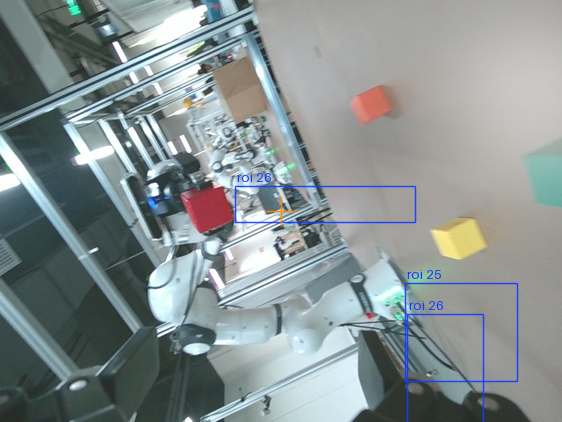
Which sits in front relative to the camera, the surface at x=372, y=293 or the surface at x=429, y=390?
The closer one is the surface at x=429, y=390.
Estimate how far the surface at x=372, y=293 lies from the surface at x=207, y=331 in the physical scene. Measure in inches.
20.7in
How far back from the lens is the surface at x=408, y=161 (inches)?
It's about 25.3in away.
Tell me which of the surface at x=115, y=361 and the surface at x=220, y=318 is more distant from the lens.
It would be the surface at x=220, y=318.
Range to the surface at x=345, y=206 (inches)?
Maybe 54.9in.
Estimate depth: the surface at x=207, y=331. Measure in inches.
Somewhere near 41.8in.
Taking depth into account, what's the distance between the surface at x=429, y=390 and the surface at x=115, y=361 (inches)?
Around 4.2in.
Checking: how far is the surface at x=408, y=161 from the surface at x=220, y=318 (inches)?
~31.9in
